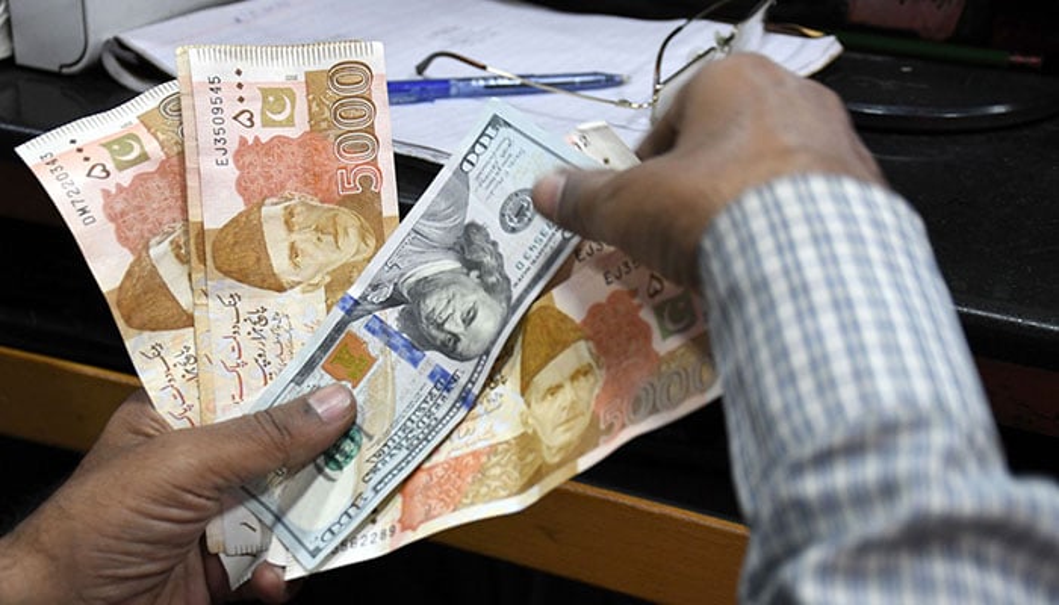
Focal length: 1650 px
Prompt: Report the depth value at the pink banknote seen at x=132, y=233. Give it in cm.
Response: I'd say 55.4 cm.

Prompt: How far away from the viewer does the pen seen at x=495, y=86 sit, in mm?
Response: Its depth is about 642 mm.

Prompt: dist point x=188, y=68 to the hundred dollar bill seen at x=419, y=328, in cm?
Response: Around 11.8 cm, point to point.

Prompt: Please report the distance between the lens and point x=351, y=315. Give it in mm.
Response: Looks like 546 mm.

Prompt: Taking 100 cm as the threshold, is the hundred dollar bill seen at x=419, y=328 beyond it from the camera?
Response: no

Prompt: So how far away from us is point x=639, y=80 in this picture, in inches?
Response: Maybe 26.2 in.

